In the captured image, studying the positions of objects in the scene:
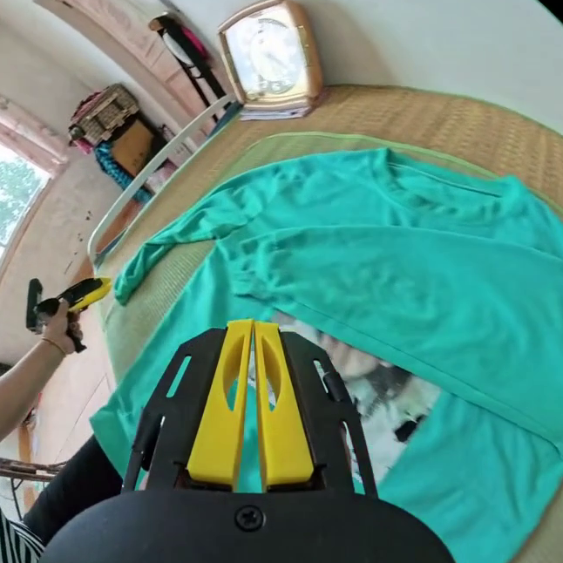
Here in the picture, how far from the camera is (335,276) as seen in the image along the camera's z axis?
0.312 meters

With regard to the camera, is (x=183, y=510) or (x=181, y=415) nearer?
(x=183, y=510)

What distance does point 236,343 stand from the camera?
9.9 cm

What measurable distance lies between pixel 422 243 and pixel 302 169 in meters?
0.282

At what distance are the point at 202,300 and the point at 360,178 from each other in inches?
13.29

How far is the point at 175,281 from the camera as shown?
478 mm

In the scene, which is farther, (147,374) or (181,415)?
(147,374)

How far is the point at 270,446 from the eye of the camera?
0.058 meters

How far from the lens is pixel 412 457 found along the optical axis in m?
0.180

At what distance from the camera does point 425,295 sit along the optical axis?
0.257 m

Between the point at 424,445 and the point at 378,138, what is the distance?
1.709 feet

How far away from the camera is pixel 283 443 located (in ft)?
0.196

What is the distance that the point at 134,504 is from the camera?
0.032 metres

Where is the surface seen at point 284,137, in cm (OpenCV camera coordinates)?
(1.8, -38.3, 60.4)

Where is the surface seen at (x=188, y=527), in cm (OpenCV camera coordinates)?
(-1.8, 5.0, 3.1)

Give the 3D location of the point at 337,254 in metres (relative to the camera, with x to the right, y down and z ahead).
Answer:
(0.076, -0.037, 0.329)

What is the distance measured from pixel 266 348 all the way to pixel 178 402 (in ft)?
0.150

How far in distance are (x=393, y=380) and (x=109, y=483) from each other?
45.7cm

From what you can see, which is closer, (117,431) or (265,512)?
(265,512)

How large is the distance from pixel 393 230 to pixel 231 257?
0.848ft

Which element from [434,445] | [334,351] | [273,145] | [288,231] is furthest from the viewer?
[273,145]

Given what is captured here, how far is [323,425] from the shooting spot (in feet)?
0.217

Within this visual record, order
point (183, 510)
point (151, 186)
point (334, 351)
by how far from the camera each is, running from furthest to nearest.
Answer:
point (151, 186) → point (334, 351) → point (183, 510)
